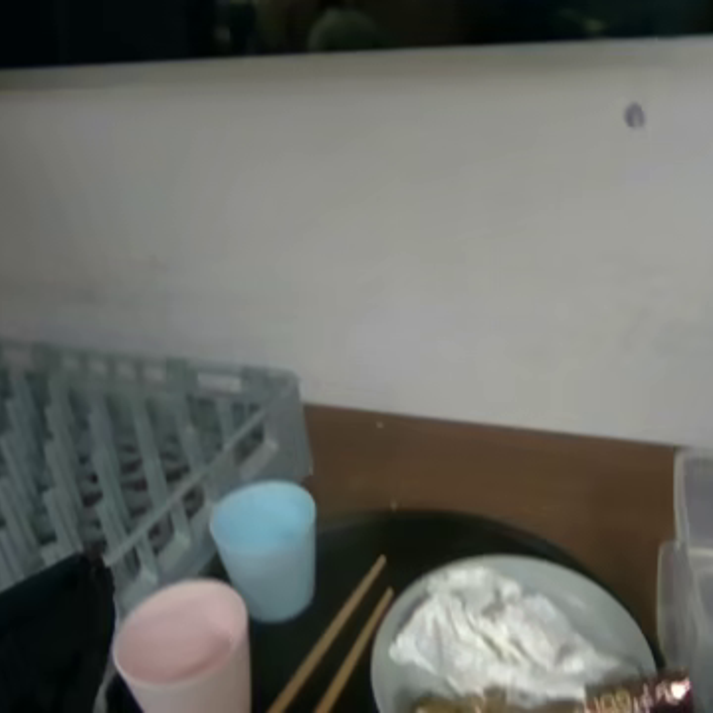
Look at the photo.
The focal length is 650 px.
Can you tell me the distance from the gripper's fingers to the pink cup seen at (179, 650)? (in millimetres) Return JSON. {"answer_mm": 363}
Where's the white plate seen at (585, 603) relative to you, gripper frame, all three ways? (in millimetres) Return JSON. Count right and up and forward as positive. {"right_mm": 124, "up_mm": -293, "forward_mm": 284}
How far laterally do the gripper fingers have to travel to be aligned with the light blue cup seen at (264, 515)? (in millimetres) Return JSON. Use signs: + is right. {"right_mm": -117}
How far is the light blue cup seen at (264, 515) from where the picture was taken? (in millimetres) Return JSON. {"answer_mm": 491}
